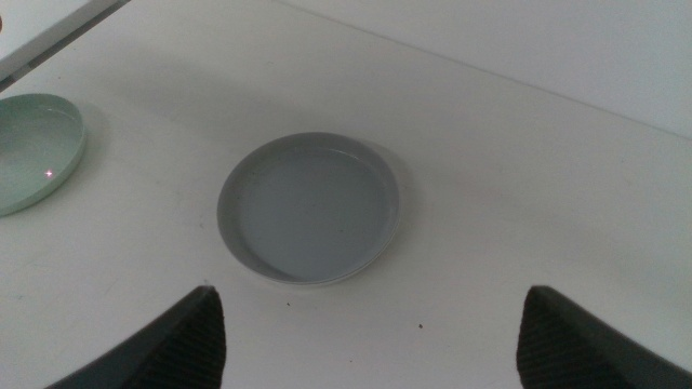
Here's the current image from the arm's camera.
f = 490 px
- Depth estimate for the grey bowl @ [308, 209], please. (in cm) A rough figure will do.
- 51 centimeters or so.
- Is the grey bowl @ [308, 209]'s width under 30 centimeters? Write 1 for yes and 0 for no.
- 1
